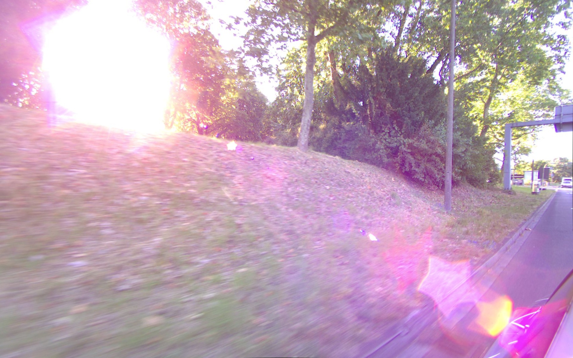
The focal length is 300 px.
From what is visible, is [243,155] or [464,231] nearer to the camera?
[464,231]

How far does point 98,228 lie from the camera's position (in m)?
4.10

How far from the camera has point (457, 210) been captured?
10.6 meters

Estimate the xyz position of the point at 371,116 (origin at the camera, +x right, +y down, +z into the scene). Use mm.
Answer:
(4634, -2987, 15506)

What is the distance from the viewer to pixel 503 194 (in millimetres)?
20387

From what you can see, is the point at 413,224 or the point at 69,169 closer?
the point at 69,169

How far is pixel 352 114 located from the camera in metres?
17.3

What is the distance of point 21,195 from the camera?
14.0 feet

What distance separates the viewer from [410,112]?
17244mm

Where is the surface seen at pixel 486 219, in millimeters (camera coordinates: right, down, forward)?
(6149, 1274, 8956)

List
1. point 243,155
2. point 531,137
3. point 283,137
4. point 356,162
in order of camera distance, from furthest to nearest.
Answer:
point 531,137 → point 283,137 → point 356,162 → point 243,155

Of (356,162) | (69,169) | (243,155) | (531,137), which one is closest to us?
(69,169)

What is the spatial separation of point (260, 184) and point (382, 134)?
1002 centimetres

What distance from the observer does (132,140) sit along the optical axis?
7.13 meters

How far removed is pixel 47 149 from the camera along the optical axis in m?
5.61

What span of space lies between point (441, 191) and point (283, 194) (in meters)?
10.7

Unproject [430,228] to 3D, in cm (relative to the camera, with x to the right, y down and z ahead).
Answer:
(370, 128, 743)

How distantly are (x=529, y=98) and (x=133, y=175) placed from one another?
4296 centimetres

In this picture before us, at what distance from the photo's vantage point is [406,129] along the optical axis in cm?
1405

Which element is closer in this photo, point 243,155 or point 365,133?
point 243,155

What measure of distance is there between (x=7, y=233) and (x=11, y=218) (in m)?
0.31

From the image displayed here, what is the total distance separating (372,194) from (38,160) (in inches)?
339

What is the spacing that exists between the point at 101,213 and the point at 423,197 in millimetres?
11063
